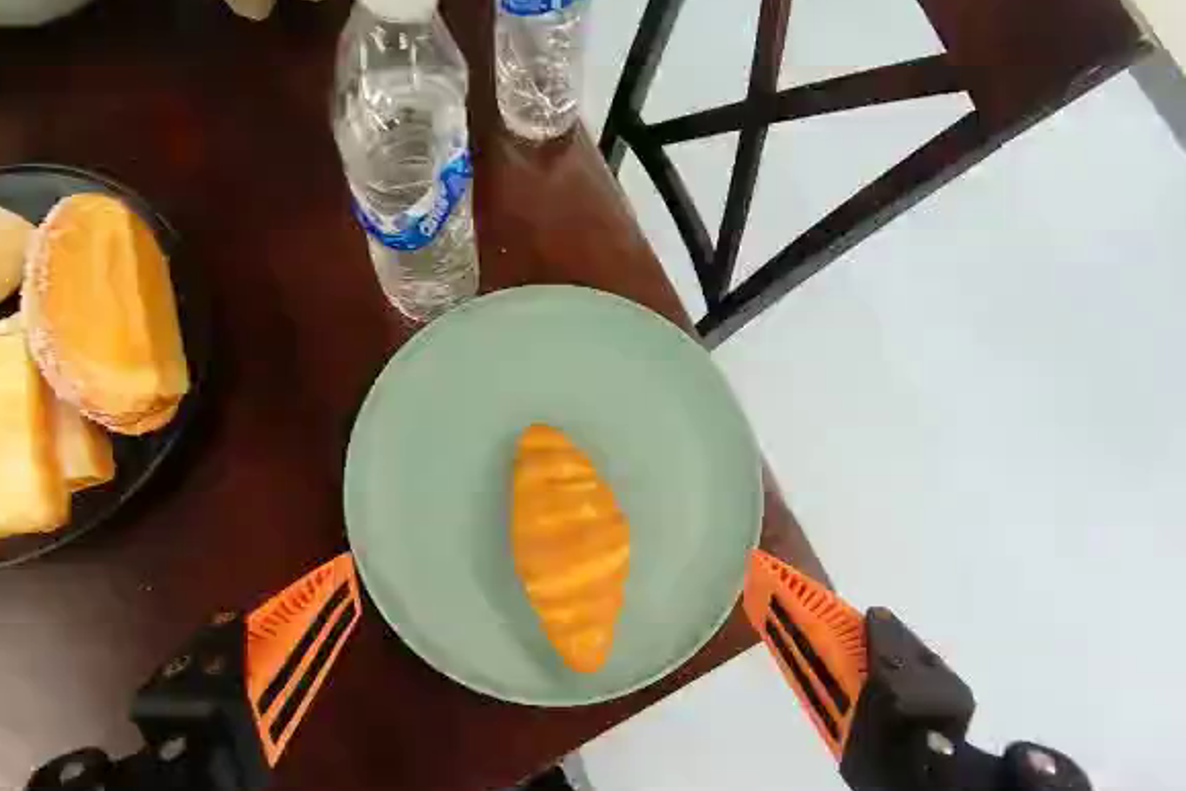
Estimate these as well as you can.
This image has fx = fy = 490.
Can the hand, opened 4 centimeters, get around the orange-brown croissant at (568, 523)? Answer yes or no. No.
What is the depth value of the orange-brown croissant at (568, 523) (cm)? 27.1
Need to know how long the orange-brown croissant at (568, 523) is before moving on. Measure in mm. 128
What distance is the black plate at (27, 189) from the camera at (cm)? 30.5
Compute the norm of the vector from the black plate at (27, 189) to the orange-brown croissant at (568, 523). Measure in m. 0.411
